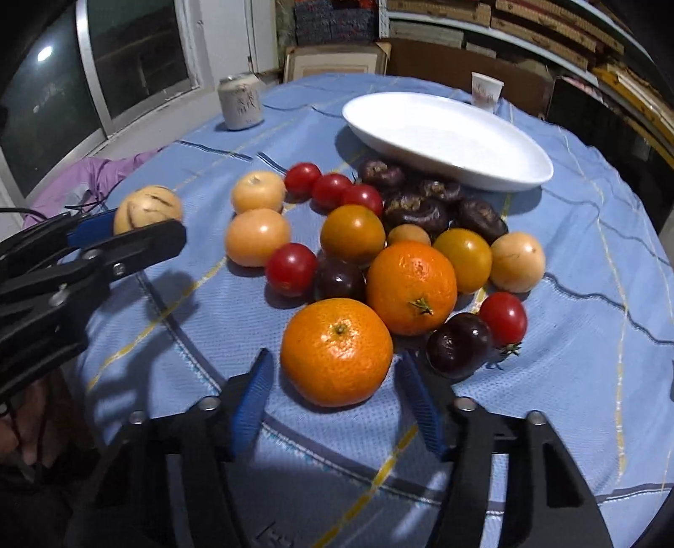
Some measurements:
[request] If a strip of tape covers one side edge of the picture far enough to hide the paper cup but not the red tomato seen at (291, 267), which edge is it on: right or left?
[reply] Right.
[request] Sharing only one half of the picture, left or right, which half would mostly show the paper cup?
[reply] Right.
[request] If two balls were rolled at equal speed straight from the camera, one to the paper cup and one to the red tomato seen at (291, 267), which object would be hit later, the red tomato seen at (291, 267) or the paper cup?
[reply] The paper cup.
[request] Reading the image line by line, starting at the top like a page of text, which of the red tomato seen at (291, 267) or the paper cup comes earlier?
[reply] The paper cup.
